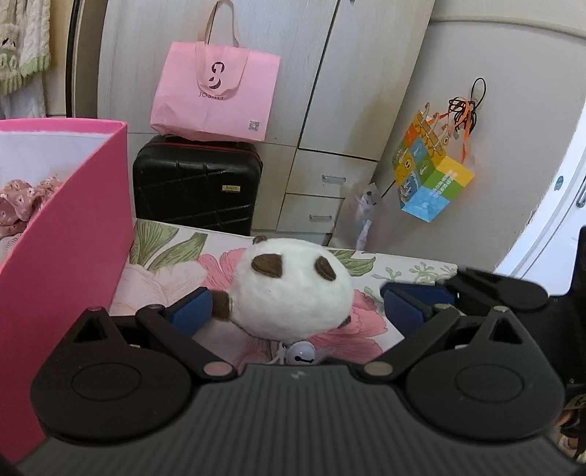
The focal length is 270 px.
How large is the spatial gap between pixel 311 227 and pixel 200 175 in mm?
612

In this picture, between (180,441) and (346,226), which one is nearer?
(180,441)

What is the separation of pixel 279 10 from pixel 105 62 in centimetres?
53.9

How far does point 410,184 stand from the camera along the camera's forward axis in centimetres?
66.9

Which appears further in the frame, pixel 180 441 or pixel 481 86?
pixel 481 86

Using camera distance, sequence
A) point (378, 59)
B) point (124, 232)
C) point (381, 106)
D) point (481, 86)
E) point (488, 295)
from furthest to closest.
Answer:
point (381, 106) → point (378, 59) → point (481, 86) → point (124, 232) → point (488, 295)

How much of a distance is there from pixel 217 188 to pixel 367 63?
0.62 m

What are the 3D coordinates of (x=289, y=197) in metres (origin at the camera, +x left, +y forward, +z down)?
(0.026, 1.034, -0.111)

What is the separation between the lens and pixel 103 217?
0.465ft

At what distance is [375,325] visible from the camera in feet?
0.71

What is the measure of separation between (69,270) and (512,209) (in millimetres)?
689

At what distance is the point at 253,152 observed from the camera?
0.74 metres

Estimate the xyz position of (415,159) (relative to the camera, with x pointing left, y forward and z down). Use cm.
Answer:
(-32.0, 67.1, -18.0)

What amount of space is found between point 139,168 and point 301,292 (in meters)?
0.62

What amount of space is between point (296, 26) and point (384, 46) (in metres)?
0.30

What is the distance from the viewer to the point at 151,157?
60.5 centimetres

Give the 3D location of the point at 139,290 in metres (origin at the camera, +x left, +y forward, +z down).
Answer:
(0.120, 0.180, 0.049)

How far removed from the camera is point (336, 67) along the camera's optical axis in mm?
750

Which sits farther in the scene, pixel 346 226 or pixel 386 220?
pixel 346 226

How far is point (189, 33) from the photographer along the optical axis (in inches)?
22.99

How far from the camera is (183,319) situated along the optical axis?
102mm

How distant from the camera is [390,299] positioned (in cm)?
12.5

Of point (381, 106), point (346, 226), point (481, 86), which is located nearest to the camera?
point (481, 86)
